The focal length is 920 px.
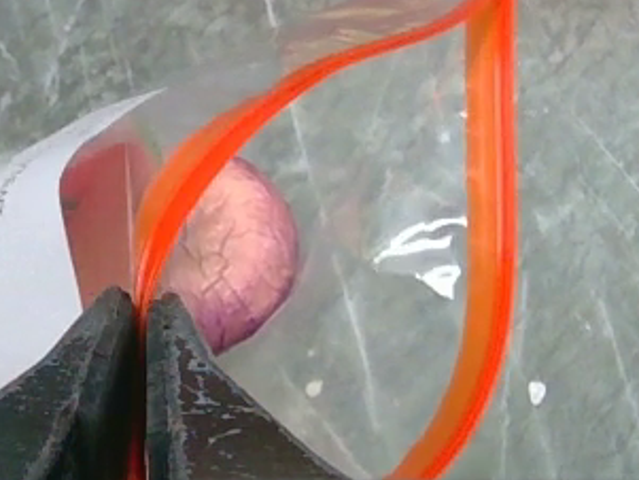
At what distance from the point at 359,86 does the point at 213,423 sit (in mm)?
369

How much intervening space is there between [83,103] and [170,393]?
32.0cm

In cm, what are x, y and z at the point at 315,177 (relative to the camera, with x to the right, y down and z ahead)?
(-0.3, -2.9, 42.6)

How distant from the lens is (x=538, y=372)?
1.453ft

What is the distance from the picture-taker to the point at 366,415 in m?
0.408

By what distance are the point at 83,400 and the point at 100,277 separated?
0.072 metres

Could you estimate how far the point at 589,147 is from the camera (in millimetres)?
484

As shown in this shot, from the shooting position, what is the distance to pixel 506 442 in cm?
42.8

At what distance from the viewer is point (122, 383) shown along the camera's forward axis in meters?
0.113

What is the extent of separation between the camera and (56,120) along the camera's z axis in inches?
15.33

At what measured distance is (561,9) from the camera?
1.639 feet

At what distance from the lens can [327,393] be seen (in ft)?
1.326

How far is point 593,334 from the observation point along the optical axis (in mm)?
458

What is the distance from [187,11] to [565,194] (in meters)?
0.205

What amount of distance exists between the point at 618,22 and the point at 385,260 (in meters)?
0.197

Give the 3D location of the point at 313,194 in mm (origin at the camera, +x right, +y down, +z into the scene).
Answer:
(-4, -21, 424)

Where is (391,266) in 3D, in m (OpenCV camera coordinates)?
(0.031, 0.012, 0.430)

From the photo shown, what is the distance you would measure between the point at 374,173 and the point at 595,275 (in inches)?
4.72
